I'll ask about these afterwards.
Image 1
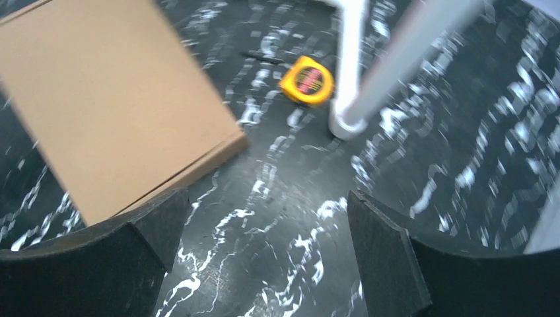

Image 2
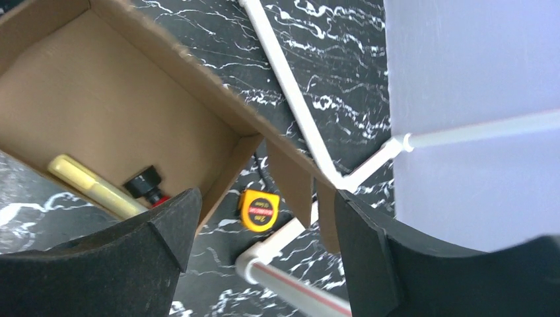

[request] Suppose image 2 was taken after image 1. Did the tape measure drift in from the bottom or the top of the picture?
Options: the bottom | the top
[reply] the top
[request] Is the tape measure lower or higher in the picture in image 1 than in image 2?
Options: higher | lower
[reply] higher
